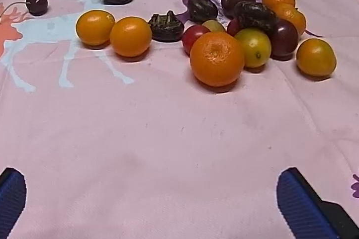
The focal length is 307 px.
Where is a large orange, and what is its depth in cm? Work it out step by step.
Position in the image: (217, 59)
Edges: (215, 31), (219, 86)
Apparent size = √((219 − 215)² + (86 − 31)²) = 55 px
Real size ≈ 4.5 cm
Depth = focal length × real size ÷ apparent size = 307 × 4.5 ÷ 55 = 25.1 cm
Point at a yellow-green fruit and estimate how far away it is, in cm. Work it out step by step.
Position in the image: (254, 46)
Edges: (248, 28), (261, 67)
Apparent size = √((261 − 248)² + (67 − 28)²) = 41 px
Real size ≈ 3.6 cm
Depth = focal length × real size ÷ apparent size = 307 × 3.6 ÷ 41 = 27.0 cm
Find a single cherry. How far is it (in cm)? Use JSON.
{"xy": [36, 3], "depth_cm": 34.6}
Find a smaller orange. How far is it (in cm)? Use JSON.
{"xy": [317, 58], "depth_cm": 25.2}
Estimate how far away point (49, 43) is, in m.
0.306
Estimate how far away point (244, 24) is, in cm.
26.6
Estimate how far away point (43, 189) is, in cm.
17.8
